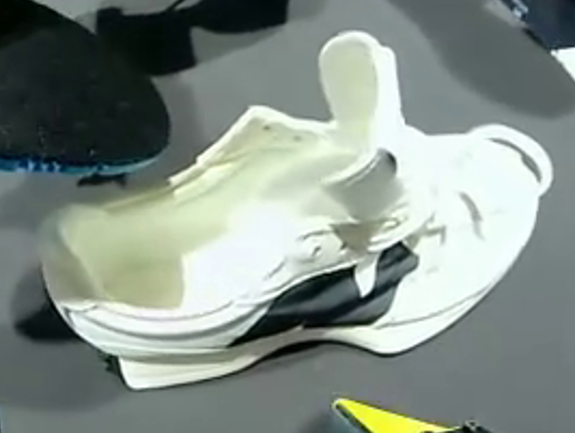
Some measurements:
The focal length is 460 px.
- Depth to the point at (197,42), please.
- 16.6 in
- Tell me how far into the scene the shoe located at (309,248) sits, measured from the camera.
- 6.9 in
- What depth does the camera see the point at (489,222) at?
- 9.3 in
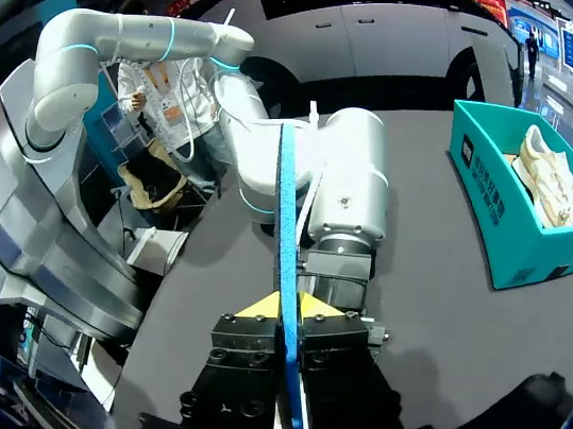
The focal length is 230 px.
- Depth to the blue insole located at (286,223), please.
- 4.1 in
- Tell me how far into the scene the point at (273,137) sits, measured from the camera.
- 11.9 in
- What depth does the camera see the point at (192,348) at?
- 11.9 in
